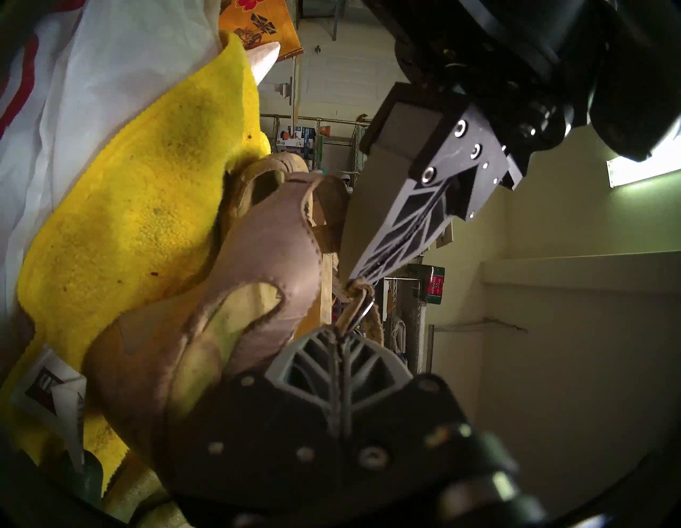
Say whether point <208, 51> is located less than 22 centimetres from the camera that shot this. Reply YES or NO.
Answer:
YES.
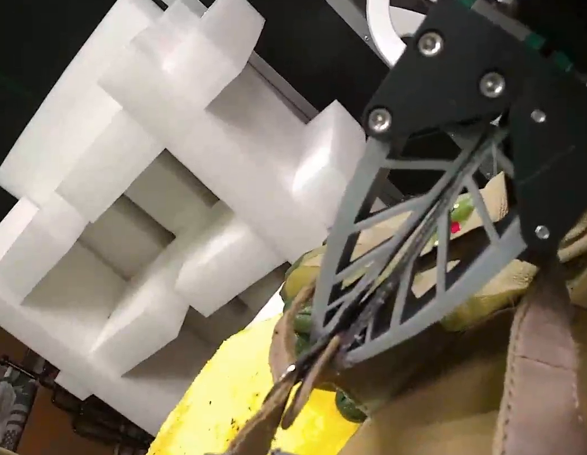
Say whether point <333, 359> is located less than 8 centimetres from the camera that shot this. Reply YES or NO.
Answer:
NO.
